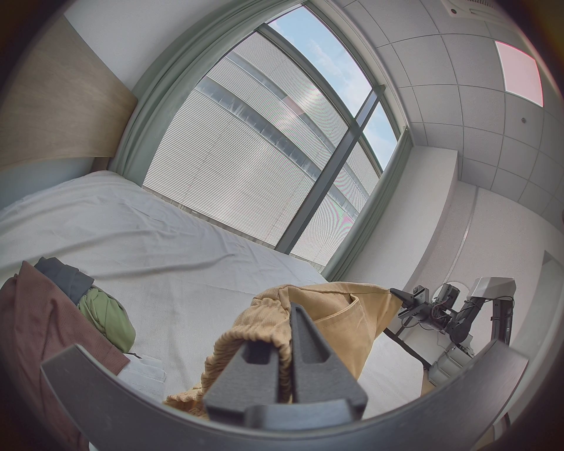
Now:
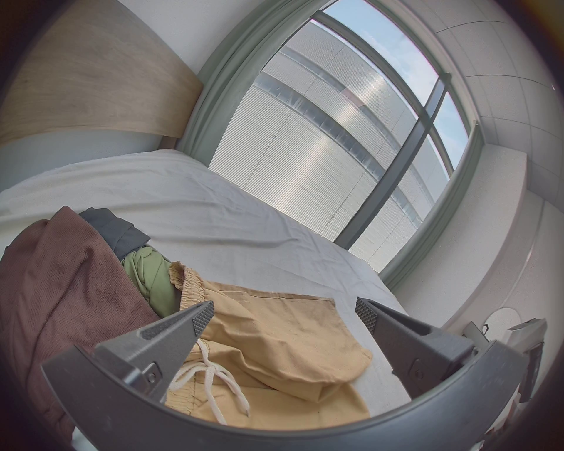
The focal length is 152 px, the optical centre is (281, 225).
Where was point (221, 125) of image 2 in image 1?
[155, 140]
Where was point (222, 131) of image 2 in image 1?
[156, 145]
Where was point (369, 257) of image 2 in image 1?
[315, 252]
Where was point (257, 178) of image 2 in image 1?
[194, 191]
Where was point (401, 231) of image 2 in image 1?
[342, 226]
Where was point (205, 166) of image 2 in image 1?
[138, 185]
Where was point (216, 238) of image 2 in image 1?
[152, 267]
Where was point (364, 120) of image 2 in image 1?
[303, 126]
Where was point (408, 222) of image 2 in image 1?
[348, 217]
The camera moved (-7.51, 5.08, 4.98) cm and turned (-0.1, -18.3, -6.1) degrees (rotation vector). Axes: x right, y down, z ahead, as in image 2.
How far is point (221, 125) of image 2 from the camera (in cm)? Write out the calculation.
Match in image 1: (155, 140)
Lens distortion: too large to triangulate
Depth ≈ 83.7 cm
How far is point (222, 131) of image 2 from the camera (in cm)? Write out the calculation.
Match in image 1: (156, 145)
Lens distortion: too large to triangulate
Depth ≈ 86.9 cm
